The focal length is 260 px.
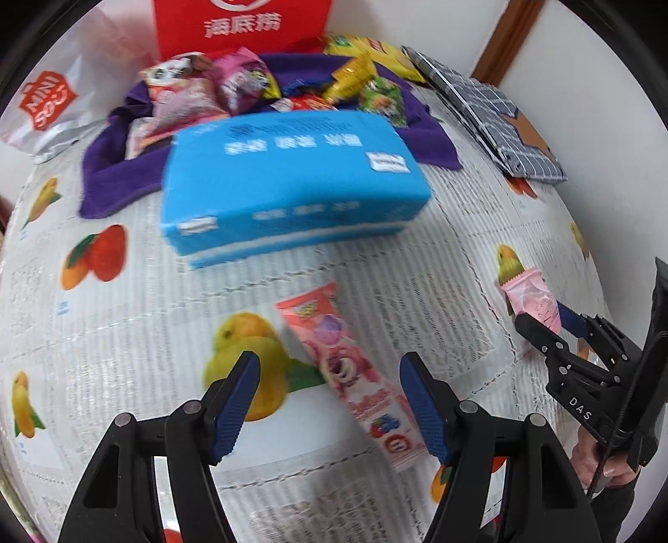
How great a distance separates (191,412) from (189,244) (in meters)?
0.090

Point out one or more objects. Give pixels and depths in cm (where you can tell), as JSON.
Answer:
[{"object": "white bag", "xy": [50, 104]}, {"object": "purple cloth", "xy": [117, 176]}, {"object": "red paper bag", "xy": [242, 25]}, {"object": "long red-and-pink strawberry snack packet", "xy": [355, 376], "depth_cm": 12.7}, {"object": "blue tissue pack", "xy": [288, 183], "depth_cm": 12.1}]

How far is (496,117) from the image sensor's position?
315mm

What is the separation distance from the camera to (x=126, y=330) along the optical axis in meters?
0.133

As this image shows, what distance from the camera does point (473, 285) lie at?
0.191m

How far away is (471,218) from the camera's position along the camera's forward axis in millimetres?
218

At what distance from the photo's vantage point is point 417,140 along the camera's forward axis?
0.202 m

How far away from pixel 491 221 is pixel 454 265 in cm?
8.9

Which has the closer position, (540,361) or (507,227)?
(540,361)

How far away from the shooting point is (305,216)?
0.133 m

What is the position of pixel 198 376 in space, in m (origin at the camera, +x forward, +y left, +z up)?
(0.134, 0.079, -0.051)

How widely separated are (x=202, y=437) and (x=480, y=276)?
0.223 metres

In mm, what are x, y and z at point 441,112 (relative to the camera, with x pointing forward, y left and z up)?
(294, -169, 270)

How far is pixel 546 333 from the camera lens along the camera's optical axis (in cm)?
14.0

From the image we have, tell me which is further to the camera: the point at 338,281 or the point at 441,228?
the point at 441,228

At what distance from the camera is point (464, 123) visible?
291 mm

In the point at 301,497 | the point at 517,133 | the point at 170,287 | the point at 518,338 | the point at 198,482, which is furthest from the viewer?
the point at 517,133

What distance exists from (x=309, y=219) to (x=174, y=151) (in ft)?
0.315
